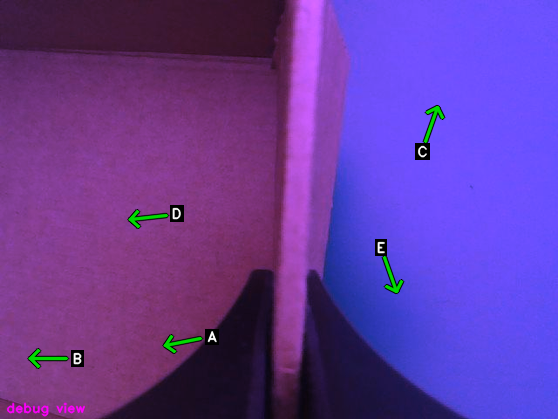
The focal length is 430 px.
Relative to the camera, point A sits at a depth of 18.1 centimetres.
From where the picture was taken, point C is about 26.0 centimetres away.
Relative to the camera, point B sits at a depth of 18.5 centimetres.
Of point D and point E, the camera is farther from point E.
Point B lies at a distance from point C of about 24.7 centimetres.
